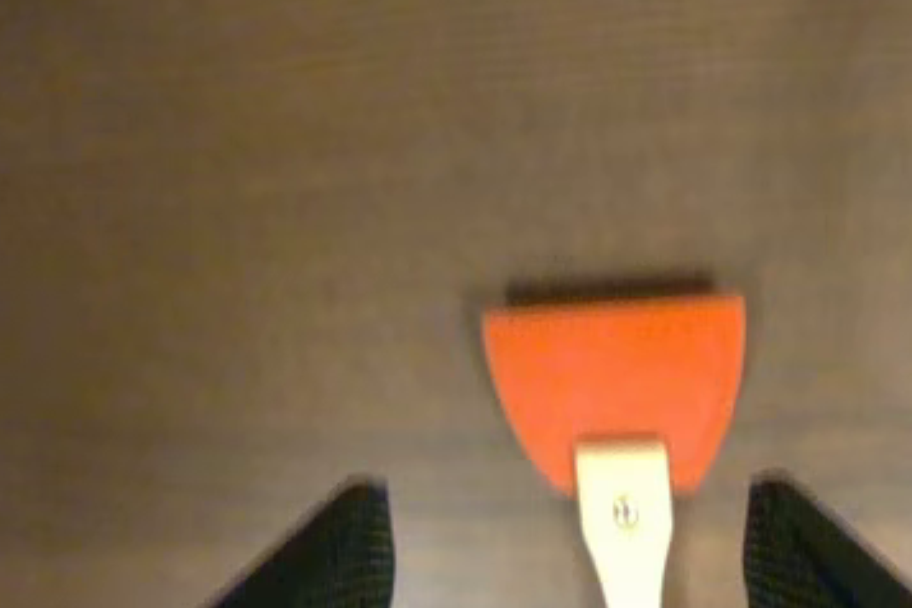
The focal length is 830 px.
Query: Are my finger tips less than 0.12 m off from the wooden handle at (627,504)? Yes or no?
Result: No.
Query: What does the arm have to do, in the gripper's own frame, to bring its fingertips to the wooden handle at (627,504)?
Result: 0.021 m to the right, 0.167 m down, 0.171 m forward.
